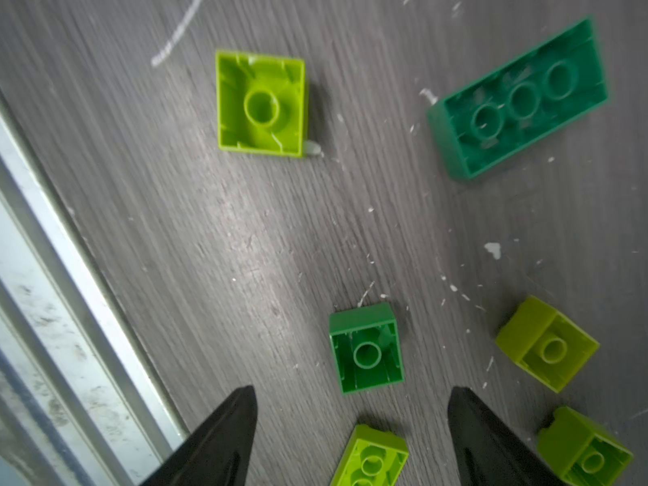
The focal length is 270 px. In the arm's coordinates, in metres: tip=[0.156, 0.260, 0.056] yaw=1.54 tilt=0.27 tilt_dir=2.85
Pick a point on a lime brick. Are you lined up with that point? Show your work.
Lime brick: at (372, 456)
Spot straight below the gripper: (355, 342)
Gap right in the image ≈ 0.011 m
Gap up in the image ≈ -0.071 m
Image right, in the arm's axes = (cos(yaw), sin(yaw)) = (cos(1.54), sin(1.54)) = (0.031, 1.000)
Image up, in the arm's axes = (-sin(yaw), cos(yaw)) = (-1.000, 0.031)
Move = gap right * image right + gap up * image up = 0.011 * (0.031, 1.000) + (-0.071) * (-1.000, 0.031) = (0.071, 0.009) m
Target = tip + move = (0.156, 0.260) + (0.071, 0.009) = (0.227, 0.269) m
Length of the move = sqrt(0.071^2 + 0.009^2) = 0.072 m
Lined up (within 0.02 m)? 0.072 >= 0.02, so no
